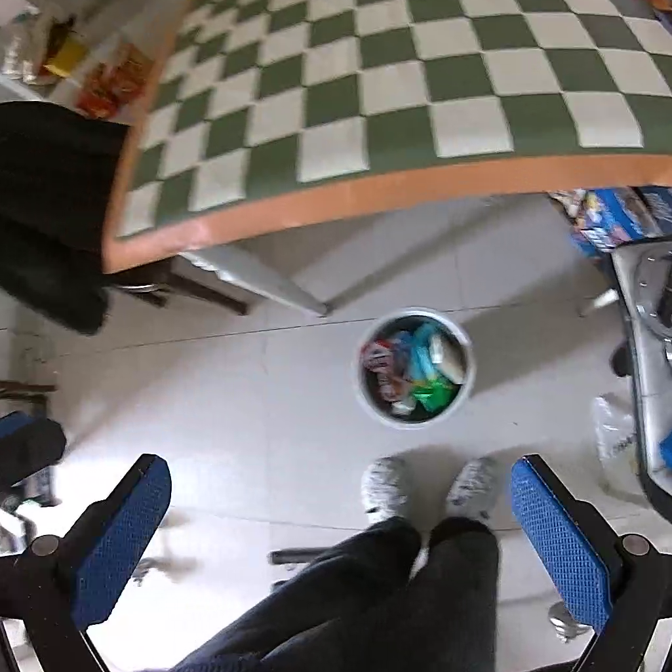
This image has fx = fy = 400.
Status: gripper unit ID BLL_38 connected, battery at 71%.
Looking at this photo, what's the depth of the black-draped chair at (x=21, y=198), in metres? No need to be exact. Digits only.
0.75

how wide would u say the wrappers at (x=412, y=366) is
Use metres. No need to be exact. Digits only.
0.19

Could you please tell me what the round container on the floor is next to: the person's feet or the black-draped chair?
The person's feet

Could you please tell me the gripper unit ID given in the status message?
The gripper unit ID is BLL_38.

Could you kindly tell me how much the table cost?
Can't tell from the photo

If you measured from the camera, would the green-and-white checked cloth at (x=442, y=67) or the wrappers at (x=412, y=366) be closer?
green-and-white checked cloth

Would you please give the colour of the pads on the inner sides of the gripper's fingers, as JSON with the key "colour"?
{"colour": "blue"}

